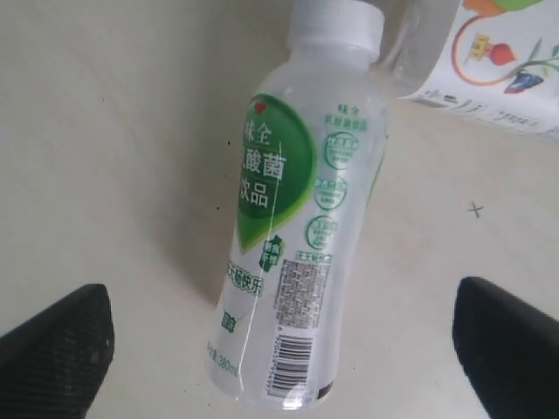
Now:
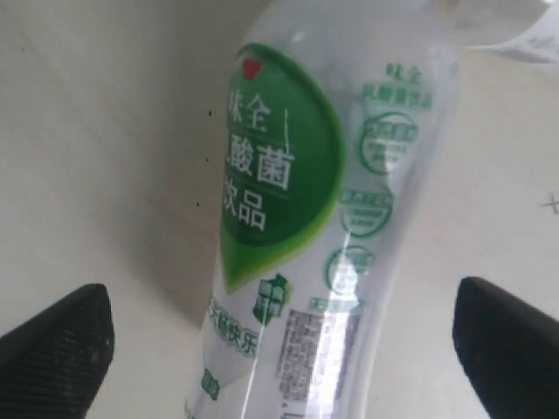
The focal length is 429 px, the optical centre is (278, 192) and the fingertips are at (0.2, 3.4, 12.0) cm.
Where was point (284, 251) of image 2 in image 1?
[280, 220]
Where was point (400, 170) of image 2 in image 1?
[350, 167]
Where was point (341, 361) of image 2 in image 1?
[317, 298]
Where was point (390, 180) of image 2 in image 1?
[344, 173]
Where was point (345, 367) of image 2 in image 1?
[321, 303]
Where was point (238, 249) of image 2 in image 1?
[249, 222]
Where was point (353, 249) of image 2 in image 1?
[323, 218]
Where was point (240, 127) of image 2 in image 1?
[252, 144]
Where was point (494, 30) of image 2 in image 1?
[406, 86]
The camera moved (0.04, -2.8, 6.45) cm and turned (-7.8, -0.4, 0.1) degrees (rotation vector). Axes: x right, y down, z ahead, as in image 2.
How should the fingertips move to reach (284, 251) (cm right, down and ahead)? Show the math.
Same point in image 1: (280, 220)
Lens distortion: small
Without the rotation = (280, 220) rotated by (7.8, 0.4, -0.1) degrees = (283, 162)
Shift in y = 162 - 251 = -89 px
Pixels from centre = 162 - 192 = -30 px
Depth = (focal length · move down - pixels from centre · move ahead) / shift = (429 · (-2.8) - (-30) · 6.45) / (-89) = (-1201.2 - (-193.5)) / (-89) = -1007.7 / (-89) = 11.3 cm
Right of the camera = (x - centre x) · depth / focal length = (284 - 278) · 11.3 / 429 = 0.2 cm
Down from the camera = (y - centre y) · depth / focal length = (251 - 192) · 11.3 / 429 = 1.6 cm
From the fingertips = (right, down, depth) - fingertips = (0.2, 1.6, 11.3) - (0.2, 3.4, 12.0) = (0.0, -1.8, -0.7) cm
Is that point where the fingertips would close? no
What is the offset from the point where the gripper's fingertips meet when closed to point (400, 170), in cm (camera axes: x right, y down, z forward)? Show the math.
Same point in image 1: (350, 167)
Lens distortion: small
Without the rotation = (350, 167) rotated by (7.8, 0.4, -0.1) degrees = (354, 107)
Shift in y = 107 - 170 = -63 px
Pixels from centre = 107 - 192 = -85 px
Depth = (focal length · move down - pixels from centre · move ahead) / shift = (429 · (-2.8) - (-85) · 6.45) / (-63) = (-1201.2 - (-548.25)) / (-63) = -652.95 / (-63) = 10.4 cm
Right of the camera = (x - centre x) · depth / focal length = (400 - 278) · 10.4 / 429 = 3.0 cm
Down from the camera = (y - centre y) · depth / focal length = (170 - 192) · 10.4 / 429 = -0.5 cm
From the fingertips = (right, down, depth) - fingertips = (3.0, -0.5, 10.4) - (0.2, 3.4, 12.0) = (2.8, -3.9, -1.6) cm
Is that point where the fingertips would close? no
